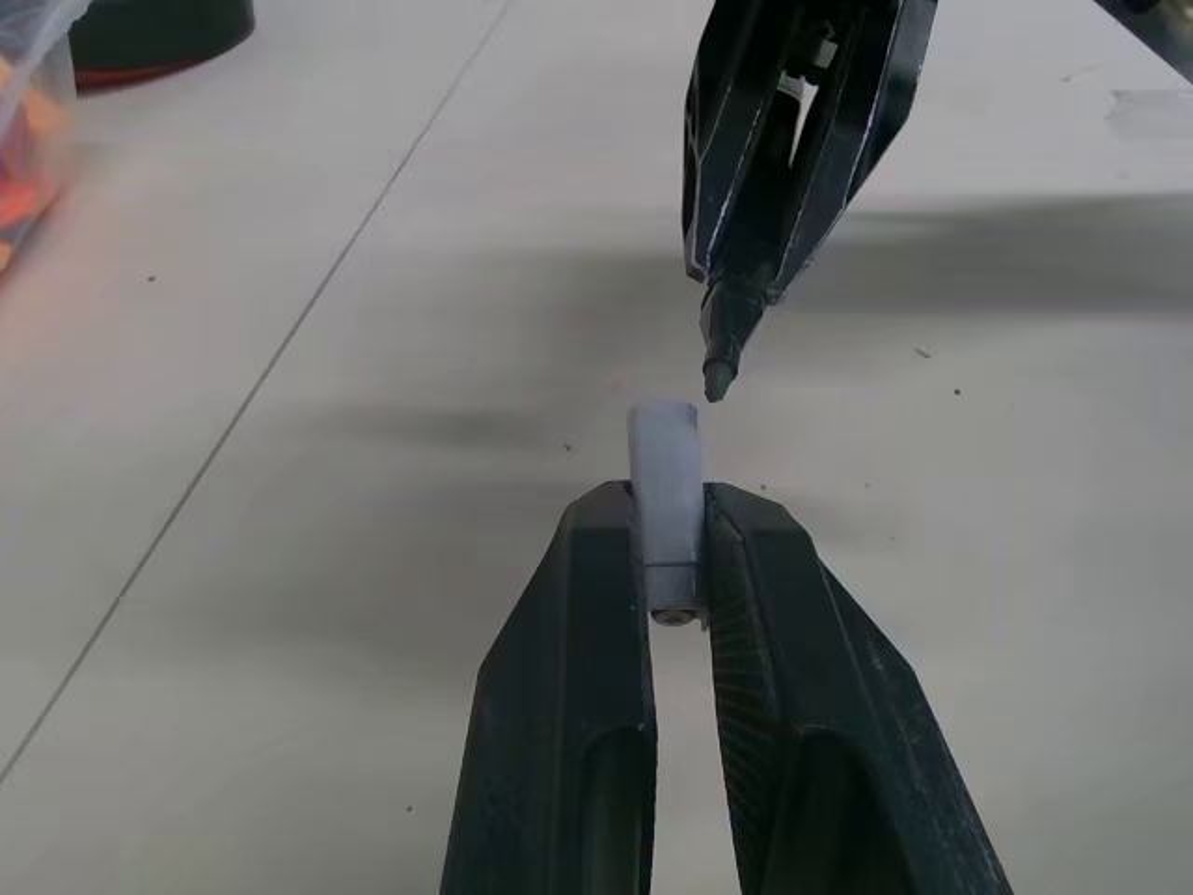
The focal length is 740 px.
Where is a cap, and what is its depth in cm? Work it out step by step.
Position in the image: (666, 504)
Edges: (660, 401), (678, 624)
Size in pixels = sqrt((678 - 660)^2 + (624 - 401)^2) = 224 px
True size ≈ 2.9 cm
Depth = focal length * true size / size in pixels = 740 * 2.9 / 224 = 9.6 cm
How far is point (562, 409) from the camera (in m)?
0.219
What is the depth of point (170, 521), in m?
0.201
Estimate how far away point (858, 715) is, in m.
0.061
